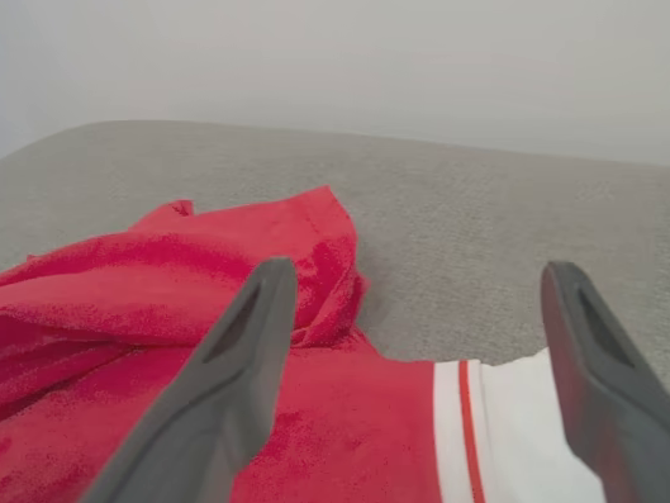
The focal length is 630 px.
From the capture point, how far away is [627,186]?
35.6 cm

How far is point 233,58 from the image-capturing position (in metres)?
0.697

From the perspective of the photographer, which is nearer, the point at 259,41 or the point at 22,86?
the point at 259,41

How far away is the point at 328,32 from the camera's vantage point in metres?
0.612

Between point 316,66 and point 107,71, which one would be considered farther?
point 107,71

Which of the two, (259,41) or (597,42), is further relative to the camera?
(259,41)

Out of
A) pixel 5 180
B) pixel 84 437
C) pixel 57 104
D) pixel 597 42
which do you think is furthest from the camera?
pixel 57 104

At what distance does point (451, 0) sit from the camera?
0.526 metres

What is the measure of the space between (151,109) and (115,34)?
101mm

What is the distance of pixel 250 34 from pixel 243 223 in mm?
436

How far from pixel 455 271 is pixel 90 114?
0.724m

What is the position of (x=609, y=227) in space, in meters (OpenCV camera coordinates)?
(0.148, -0.012, 0.325)

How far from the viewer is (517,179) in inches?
15.15

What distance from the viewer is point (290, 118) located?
27.87 inches

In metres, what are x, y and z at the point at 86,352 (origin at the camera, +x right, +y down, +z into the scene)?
(-0.089, 0.036, 0.245)

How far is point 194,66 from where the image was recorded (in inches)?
29.00

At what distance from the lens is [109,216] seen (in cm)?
45.3

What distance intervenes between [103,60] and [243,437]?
82.1 cm

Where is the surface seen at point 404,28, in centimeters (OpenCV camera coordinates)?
(6.5, -20.9, 56.6)

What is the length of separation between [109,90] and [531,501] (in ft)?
2.570

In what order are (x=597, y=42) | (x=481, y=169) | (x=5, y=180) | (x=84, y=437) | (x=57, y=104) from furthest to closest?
(x=57, y=104) > (x=5, y=180) > (x=597, y=42) > (x=481, y=169) > (x=84, y=437)

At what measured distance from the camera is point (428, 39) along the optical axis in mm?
560

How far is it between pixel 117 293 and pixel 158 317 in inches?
0.83
